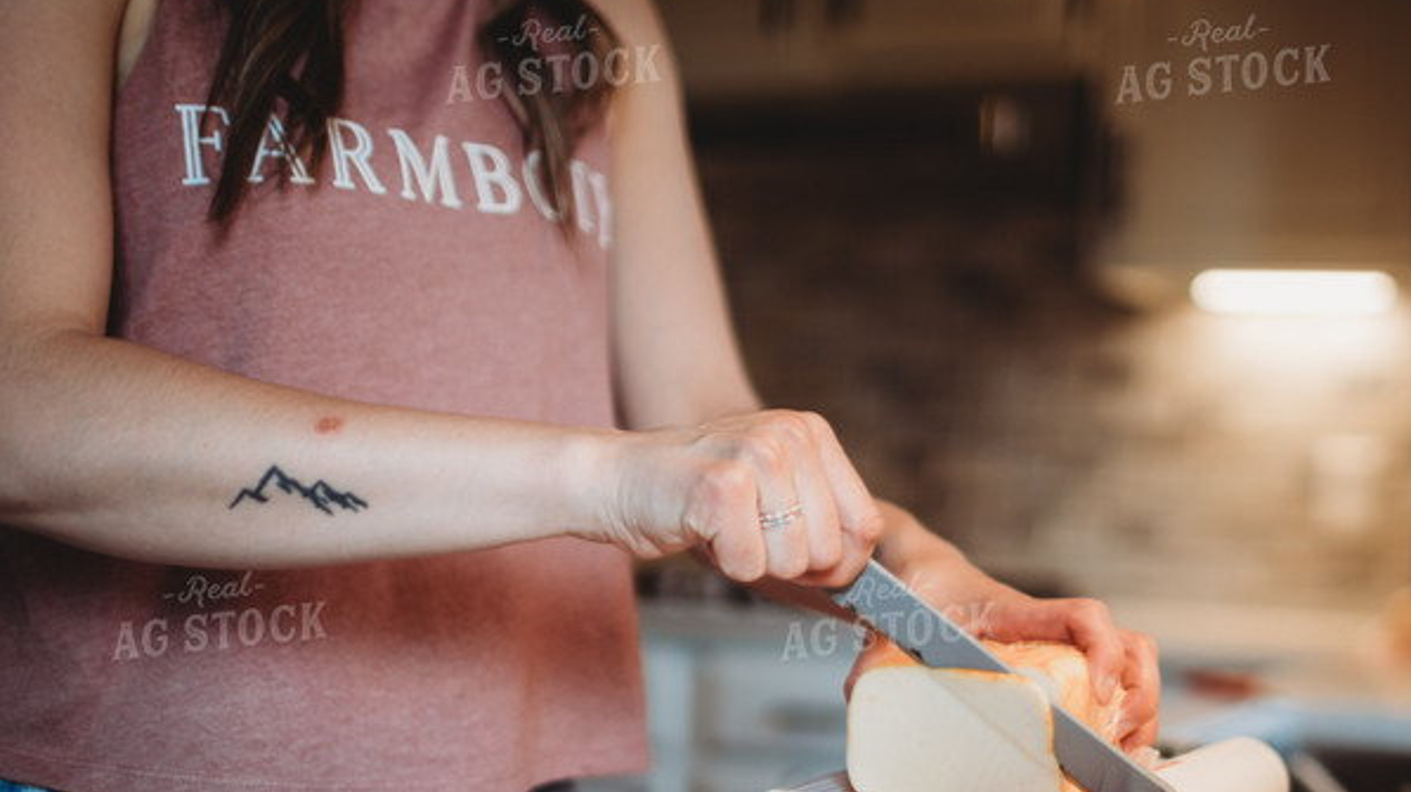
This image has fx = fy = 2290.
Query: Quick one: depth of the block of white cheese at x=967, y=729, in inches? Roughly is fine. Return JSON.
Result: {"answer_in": 45}
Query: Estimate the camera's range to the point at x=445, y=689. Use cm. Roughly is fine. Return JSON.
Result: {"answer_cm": 130}
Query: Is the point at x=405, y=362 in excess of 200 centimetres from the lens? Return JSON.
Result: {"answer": false}
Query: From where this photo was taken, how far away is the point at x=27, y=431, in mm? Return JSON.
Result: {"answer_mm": 1061}
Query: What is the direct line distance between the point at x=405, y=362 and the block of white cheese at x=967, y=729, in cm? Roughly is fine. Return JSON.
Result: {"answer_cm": 40}
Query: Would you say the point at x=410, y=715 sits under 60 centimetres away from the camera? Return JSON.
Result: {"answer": false}
